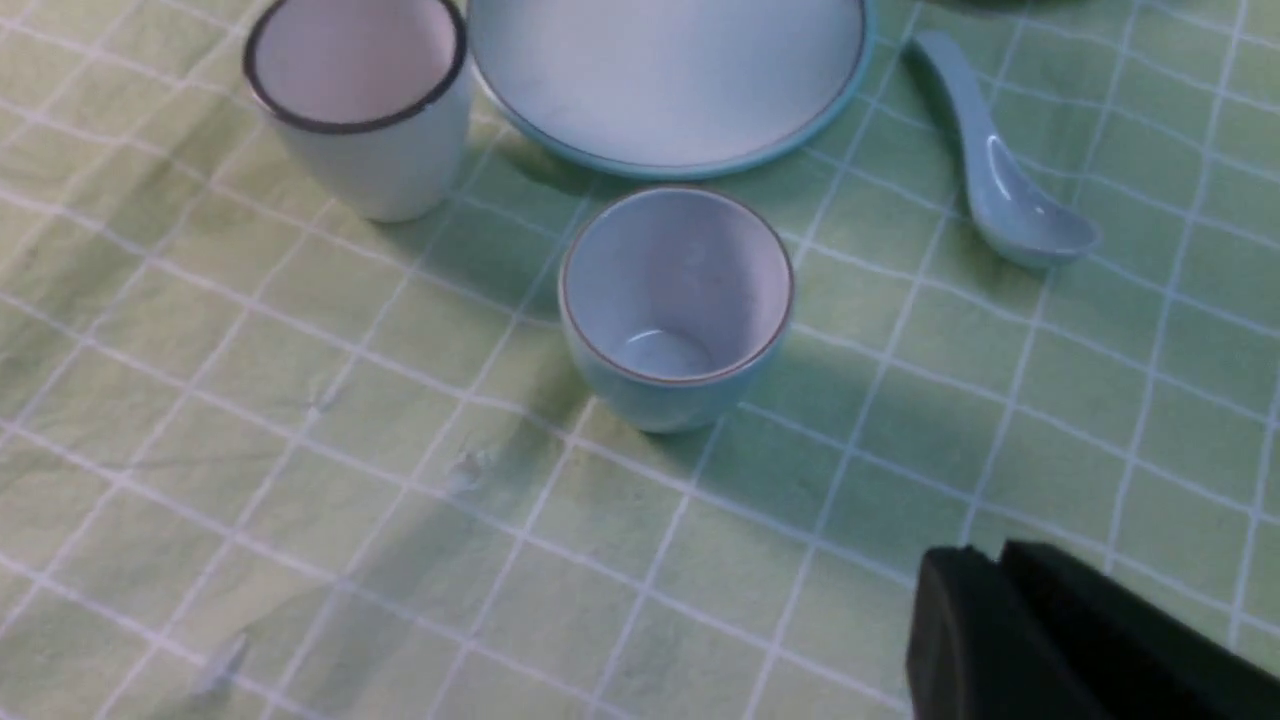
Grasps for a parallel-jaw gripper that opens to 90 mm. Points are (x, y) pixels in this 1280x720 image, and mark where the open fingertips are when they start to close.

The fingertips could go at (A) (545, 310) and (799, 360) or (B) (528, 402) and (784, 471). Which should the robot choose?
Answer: A

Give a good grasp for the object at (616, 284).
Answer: [[540, 310], [805, 337]]

